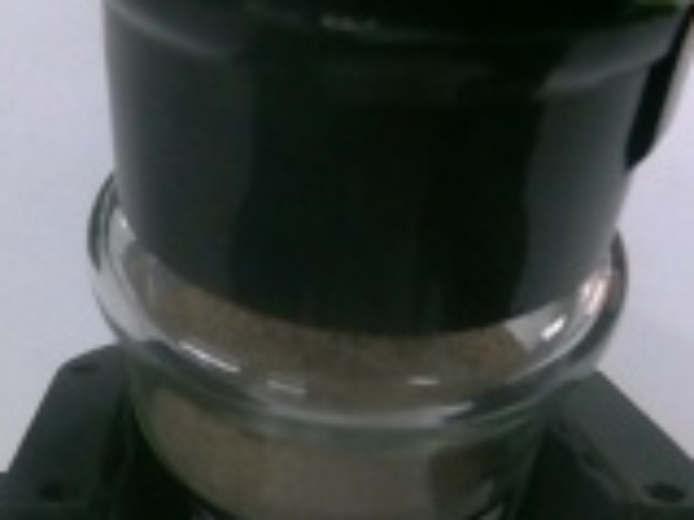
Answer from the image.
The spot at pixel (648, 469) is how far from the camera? 3.0 inches.
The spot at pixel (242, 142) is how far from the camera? 1.9 inches.
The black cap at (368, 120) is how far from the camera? 1.8 inches.
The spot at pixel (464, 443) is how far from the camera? 2.4 inches.
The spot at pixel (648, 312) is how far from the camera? 7.6 inches.
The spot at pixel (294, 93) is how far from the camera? 1.8 inches.
